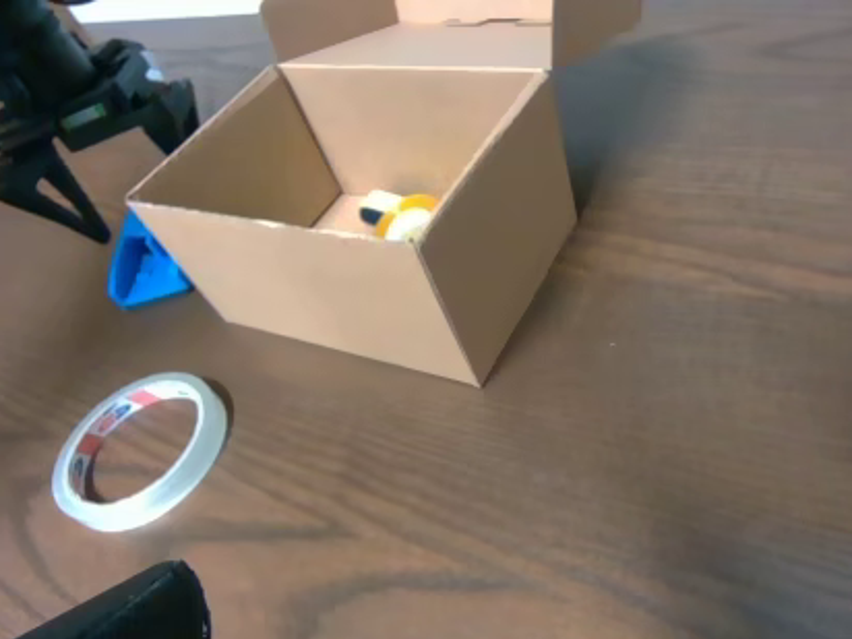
Q1. For the box @ (402, 104) to reach the tape roll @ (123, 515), which vertical direction in the image does it need to move?
[A] down [B] up
A1. [A] down

Q2. The tape roll is where the box @ (402, 104) has to end up. Which way does it move, left or right?
[A] left [B] right
A2. [A] left

